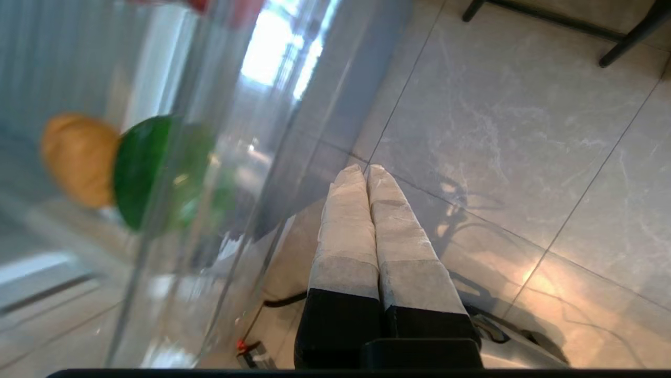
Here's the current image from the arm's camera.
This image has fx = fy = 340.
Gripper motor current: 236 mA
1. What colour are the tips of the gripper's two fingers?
The fingertips are an off-white colour.
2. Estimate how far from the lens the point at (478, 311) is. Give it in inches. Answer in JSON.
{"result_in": 43.8}
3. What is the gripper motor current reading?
236 mA
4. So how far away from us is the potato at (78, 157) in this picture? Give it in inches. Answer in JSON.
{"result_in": 10.7}
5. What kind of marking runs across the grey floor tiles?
Pale, marble-like veins
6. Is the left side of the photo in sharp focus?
No, the left side looks blurry.
